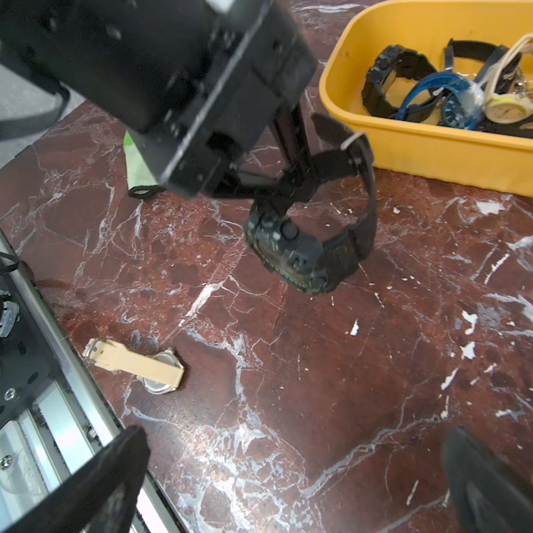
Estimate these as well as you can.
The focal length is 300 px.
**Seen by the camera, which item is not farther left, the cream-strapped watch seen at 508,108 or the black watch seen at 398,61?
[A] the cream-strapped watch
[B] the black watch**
A

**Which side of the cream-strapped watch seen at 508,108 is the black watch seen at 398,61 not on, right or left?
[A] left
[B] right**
B

